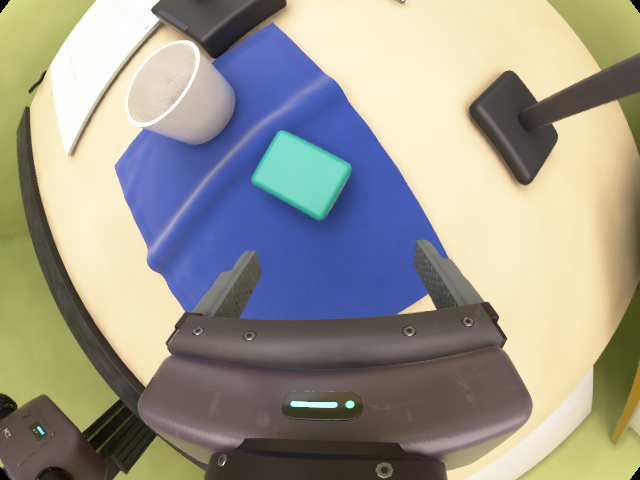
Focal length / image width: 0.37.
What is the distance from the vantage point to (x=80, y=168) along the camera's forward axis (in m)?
0.280

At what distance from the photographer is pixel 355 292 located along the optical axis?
262mm

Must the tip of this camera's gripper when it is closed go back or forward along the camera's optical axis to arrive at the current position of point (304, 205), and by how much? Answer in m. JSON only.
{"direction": "forward", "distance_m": 0.046}

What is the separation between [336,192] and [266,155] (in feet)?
0.243

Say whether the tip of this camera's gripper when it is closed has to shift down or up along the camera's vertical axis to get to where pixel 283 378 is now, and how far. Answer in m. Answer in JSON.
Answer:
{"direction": "down", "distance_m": 0.023}

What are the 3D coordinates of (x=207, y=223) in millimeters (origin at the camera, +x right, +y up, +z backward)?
(-137, 20, -266)

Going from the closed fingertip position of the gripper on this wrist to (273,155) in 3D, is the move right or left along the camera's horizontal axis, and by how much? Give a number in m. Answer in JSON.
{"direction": "left", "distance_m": 0.054}

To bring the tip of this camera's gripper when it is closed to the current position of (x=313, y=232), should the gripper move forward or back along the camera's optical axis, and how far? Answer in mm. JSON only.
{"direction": "forward", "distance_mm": 95}

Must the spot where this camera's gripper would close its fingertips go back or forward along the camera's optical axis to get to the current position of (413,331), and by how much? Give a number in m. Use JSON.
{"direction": "back", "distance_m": 0.099}

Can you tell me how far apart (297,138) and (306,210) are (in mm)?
68

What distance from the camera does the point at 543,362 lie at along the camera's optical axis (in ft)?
0.849

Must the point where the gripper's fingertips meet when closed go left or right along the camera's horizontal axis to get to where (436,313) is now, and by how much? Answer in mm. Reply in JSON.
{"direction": "right", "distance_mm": 28}

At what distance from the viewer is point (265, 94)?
24.2 centimetres

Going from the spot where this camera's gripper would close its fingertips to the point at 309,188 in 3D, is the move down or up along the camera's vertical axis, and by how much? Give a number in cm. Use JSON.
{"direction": "up", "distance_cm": 5.9}

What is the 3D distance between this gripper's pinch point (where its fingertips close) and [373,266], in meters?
0.107

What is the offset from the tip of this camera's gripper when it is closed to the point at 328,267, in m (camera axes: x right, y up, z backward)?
(-0.002, -0.018, -0.098)

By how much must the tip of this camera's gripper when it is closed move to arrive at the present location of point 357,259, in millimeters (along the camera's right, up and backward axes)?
(30, -9, -94)

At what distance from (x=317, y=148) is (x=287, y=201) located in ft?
0.183

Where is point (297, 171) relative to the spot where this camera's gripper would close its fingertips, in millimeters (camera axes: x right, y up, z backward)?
(-31, 74, -43)

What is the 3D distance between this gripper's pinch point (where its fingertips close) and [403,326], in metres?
0.098
